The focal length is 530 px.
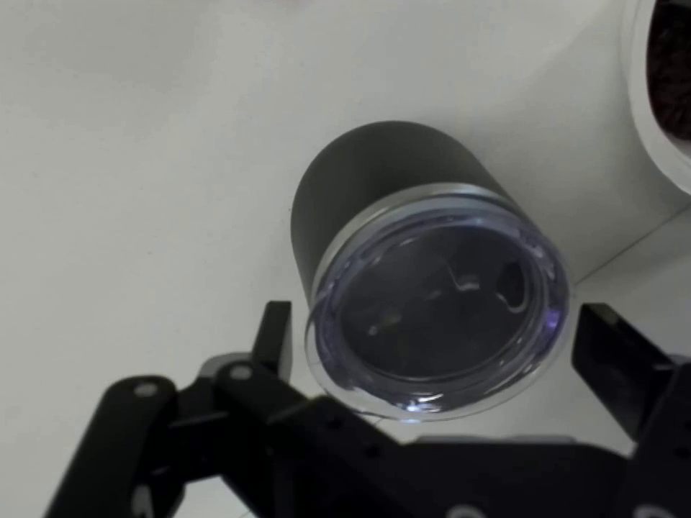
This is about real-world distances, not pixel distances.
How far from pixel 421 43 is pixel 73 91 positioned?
157mm

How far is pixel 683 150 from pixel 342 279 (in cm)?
20.1

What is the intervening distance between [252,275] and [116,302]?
0.241 feet

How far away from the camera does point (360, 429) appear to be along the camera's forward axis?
90mm

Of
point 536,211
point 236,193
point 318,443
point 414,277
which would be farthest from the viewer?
point 536,211

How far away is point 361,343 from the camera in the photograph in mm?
167

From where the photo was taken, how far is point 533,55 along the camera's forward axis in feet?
0.819

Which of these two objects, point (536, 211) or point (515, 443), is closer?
point (515, 443)

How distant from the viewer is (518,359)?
6.92 inches

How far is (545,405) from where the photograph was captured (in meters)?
0.343

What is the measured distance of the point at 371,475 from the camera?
7.8cm

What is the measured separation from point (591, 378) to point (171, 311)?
210 mm

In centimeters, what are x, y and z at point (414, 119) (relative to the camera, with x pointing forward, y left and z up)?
(25.5, -3.3, 6.7)

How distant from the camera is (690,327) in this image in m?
0.256

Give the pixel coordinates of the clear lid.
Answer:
(433, 306)

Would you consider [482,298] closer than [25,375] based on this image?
Yes

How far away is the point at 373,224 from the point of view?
0.500ft

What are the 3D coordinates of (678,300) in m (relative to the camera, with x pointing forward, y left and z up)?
(0.270, -0.167, -0.021)
